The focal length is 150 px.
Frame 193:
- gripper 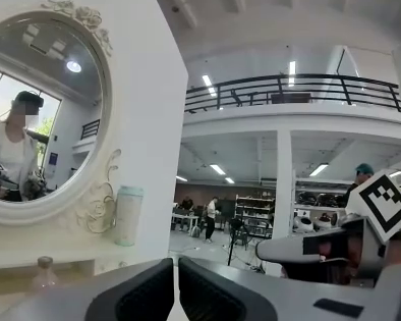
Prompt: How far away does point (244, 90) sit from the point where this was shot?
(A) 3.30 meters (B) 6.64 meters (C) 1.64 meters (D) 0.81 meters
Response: (A)

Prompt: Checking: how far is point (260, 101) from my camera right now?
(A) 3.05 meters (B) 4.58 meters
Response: (A)

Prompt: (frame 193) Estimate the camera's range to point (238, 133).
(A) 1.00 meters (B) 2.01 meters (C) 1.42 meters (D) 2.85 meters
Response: (D)

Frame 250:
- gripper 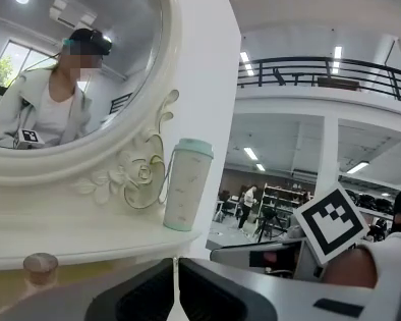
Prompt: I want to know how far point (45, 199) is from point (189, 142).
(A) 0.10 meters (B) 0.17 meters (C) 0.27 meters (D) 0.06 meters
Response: (C)

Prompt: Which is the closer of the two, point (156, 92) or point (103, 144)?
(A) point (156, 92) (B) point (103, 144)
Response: (B)

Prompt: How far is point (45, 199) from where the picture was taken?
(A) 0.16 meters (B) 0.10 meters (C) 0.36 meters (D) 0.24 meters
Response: (A)

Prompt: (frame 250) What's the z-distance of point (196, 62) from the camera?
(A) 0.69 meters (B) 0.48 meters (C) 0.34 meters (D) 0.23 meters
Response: (B)

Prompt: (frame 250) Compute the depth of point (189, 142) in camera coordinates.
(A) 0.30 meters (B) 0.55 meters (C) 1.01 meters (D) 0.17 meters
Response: (A)

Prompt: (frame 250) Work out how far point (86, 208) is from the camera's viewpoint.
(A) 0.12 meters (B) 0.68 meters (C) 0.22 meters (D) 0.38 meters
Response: (C)

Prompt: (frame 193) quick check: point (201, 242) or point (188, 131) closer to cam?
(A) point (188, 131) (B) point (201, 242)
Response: (A)

